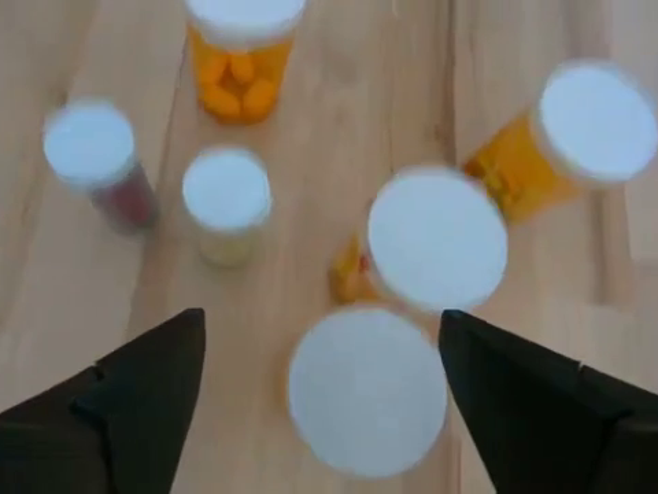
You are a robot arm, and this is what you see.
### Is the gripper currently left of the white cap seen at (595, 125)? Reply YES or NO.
YES.

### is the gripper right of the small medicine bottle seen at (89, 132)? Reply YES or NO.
YES.

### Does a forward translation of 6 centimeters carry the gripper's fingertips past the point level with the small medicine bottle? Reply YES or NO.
YES.

